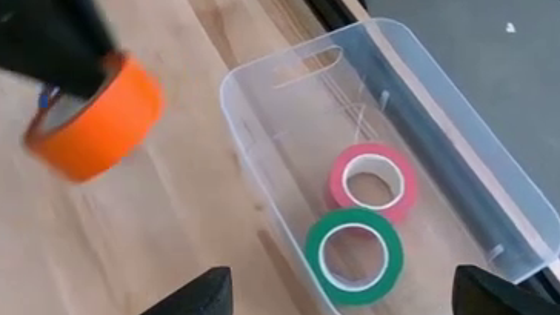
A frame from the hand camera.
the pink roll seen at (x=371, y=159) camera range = 35 cm.
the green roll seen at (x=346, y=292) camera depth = 31 cm.
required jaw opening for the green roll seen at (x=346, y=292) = 6 cm.
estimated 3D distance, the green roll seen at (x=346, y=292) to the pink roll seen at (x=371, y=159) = 10 cm.
